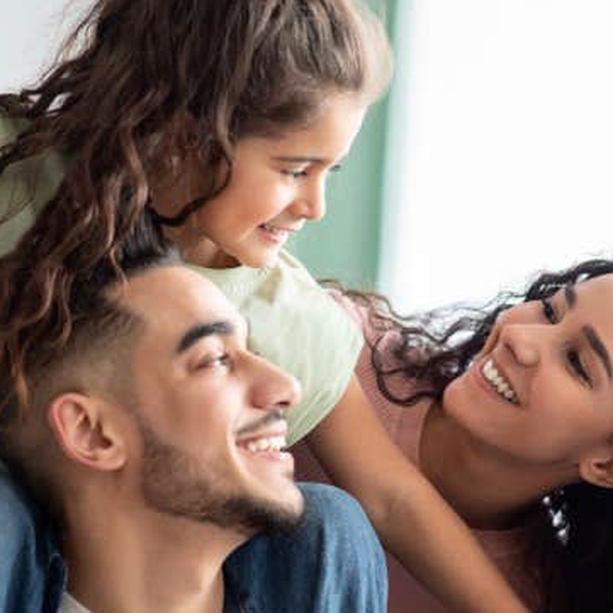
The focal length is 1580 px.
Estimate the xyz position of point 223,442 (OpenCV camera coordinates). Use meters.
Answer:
(-0.08, 0.13, 1.54)

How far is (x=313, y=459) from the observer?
6.49 ft

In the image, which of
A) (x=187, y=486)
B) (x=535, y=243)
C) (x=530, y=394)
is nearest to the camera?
(x=187, y=486)

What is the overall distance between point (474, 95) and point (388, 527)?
1503mm

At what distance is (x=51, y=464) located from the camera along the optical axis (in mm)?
1591

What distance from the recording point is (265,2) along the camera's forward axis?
1734 mm

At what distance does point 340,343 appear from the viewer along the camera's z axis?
1.84m

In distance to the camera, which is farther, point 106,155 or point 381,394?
point 381,394

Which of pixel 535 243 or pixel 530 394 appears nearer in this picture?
pixel 530 394

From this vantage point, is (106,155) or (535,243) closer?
(106,155)

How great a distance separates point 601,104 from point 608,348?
3.82ft

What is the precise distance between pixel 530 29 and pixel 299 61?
1.44 meters

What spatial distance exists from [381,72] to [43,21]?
1.67 m

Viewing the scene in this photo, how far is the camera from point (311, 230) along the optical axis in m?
3.35

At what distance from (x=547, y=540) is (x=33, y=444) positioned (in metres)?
0.79

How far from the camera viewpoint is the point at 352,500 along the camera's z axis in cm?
168

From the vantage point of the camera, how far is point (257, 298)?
1802 millimetres

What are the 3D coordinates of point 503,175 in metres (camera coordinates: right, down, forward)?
(0.38, -0.25, 3.10)

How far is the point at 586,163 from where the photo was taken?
2.97m

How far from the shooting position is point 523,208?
307 cm

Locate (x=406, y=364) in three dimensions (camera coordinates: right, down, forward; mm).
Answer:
(133, 77, 2109)

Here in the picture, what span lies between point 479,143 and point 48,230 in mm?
1658

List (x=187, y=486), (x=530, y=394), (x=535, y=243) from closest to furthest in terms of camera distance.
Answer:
(x=187, y=486) < (x=530, y=394) < (x=535, y=243)
